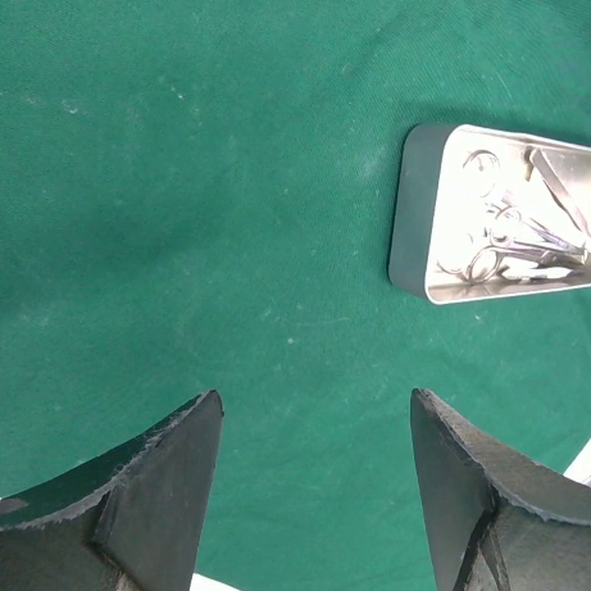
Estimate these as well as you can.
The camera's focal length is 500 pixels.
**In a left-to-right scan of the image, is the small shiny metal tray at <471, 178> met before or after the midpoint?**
After

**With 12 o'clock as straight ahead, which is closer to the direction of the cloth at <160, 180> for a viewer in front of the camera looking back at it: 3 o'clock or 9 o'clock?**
3 o'clock

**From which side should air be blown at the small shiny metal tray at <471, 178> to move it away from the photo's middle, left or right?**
Left

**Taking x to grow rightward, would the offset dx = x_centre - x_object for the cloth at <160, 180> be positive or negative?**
Positive

